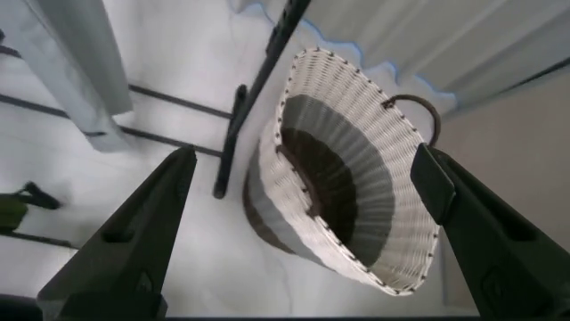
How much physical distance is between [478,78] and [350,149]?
0.90m

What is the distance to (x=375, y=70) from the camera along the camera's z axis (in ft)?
4.33

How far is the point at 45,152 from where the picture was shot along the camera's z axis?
77.8 centimetres

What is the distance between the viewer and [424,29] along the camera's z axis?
42.69 inches

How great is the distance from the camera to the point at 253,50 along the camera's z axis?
1.10 metres

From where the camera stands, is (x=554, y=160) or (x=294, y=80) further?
(x=554, y=160)

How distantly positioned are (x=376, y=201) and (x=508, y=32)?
0.86 meters

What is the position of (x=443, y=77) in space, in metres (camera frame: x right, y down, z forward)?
(0.745, -0.382, 1.307)

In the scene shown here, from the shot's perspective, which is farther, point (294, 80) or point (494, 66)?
point (494, 66)

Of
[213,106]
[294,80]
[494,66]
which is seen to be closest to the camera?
[294,80]

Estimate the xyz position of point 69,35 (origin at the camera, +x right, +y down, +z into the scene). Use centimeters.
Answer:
(-31.7, -18.6, 42.2)

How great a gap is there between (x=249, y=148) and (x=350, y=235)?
43.1 centimetres

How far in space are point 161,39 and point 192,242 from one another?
27.60 inches

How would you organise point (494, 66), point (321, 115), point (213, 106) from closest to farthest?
point (321, 115), point (213, 106), point (494, 66)

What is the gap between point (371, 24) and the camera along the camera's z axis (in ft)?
3.83

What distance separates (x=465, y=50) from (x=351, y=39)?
0.46 meters

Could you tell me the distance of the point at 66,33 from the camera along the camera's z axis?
0.41 m

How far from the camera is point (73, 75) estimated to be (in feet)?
1.34

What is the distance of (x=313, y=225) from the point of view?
20.87 inches

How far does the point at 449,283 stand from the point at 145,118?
1215 millimetres

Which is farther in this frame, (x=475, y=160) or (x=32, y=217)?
(x=475, y=160)

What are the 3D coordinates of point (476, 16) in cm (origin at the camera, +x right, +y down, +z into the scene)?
(67.4, -49.9, 98.1)

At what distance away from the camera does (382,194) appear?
76.1cm
